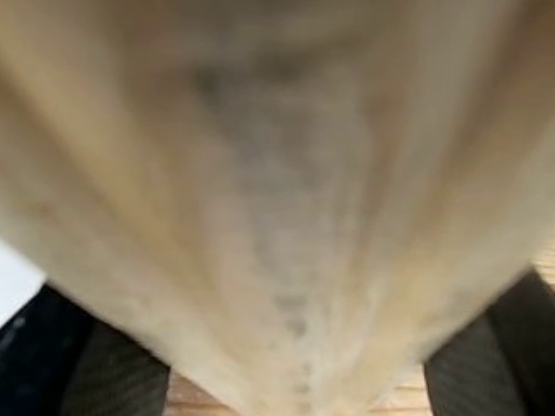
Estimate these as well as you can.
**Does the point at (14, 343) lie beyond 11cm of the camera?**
no

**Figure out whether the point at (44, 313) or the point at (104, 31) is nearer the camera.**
the point at (104, 31)

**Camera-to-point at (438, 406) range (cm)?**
8.1cm

